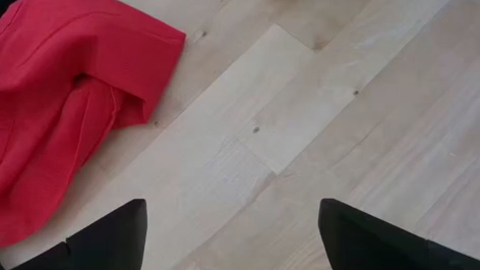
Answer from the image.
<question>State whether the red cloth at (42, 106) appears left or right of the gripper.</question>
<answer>Left</answer>
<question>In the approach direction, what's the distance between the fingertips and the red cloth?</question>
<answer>About 6.5 inches</answer>
